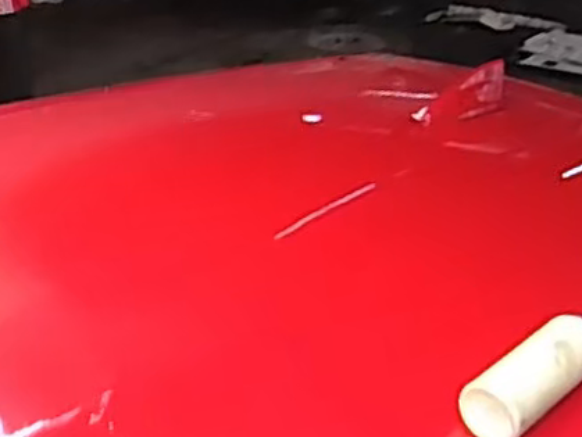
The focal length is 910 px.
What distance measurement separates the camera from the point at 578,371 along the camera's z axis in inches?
30.95

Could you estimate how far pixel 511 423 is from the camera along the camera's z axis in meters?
0.727

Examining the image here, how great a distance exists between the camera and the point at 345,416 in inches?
34.06

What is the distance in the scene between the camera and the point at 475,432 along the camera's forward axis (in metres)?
0.745

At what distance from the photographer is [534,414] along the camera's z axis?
0.741 meters
